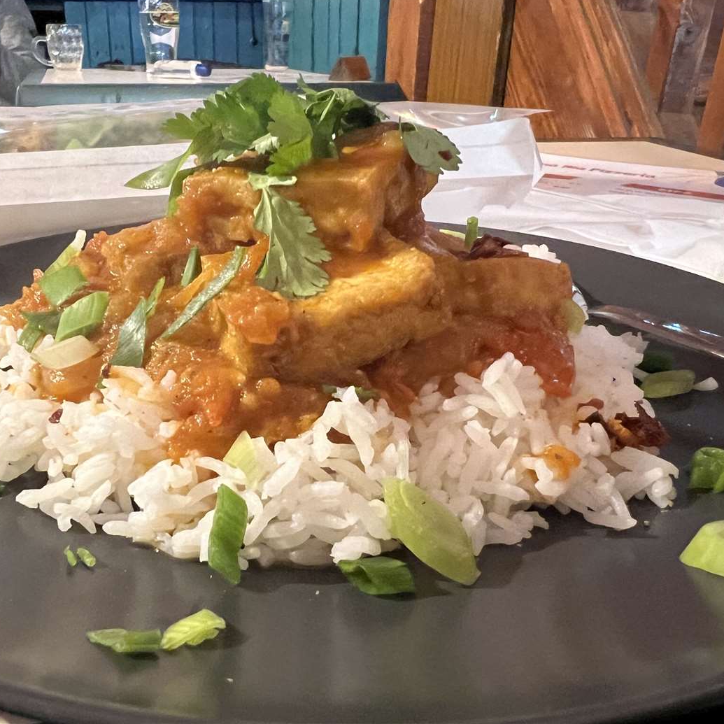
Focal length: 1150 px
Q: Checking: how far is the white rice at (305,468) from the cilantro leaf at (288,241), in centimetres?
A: Looks like 5.8 cm.
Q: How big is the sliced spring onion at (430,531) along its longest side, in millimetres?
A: around 30 mm
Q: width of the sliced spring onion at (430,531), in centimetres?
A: Approximately 1.3 cm.
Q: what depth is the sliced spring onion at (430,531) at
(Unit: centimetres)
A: I'd estimate 25.8 cm.
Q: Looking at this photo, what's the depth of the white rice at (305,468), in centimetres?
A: I'd say 28.9 cm.
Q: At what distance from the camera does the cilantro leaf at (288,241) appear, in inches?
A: Somewhere near 11.7 in.
